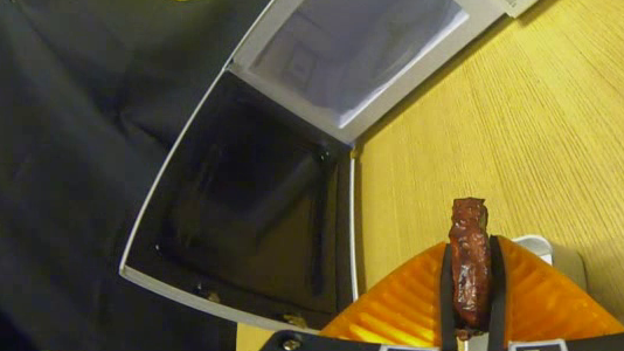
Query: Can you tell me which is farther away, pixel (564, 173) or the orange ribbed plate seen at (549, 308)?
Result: Pixel (564, 173) is further.
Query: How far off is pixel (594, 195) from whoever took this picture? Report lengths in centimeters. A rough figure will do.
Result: Depth: 20 cm.
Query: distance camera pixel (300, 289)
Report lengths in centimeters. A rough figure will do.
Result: Depth: 36 cm.
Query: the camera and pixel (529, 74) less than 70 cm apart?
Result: yes
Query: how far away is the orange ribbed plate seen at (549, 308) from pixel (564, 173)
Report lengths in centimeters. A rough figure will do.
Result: Approximately 19 cm.
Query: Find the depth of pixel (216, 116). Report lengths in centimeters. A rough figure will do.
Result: Looks like 42 cm.
